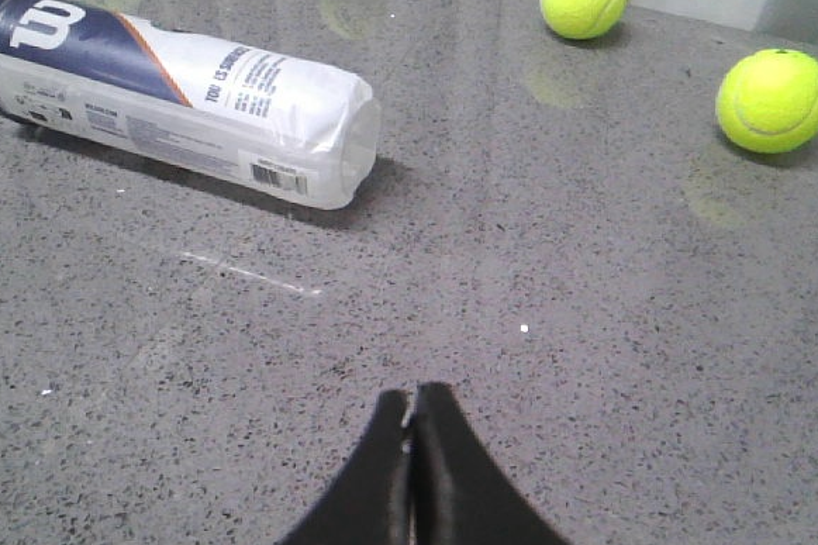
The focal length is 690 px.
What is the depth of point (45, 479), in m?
0.259
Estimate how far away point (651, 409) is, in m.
0.306
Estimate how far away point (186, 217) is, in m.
0.373
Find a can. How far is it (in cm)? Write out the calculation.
Position in the image: (285, 126)
Edges: (153, 159), (189, 33)
Span in pixels = sqrt((189 - 153)**2 + (159 - 33)**2) = 131 px
Real span ~ 6.9 cm
Distance = focal length * real span / span in pixels = 690 * 6.9 / 131 = 36.3 cm
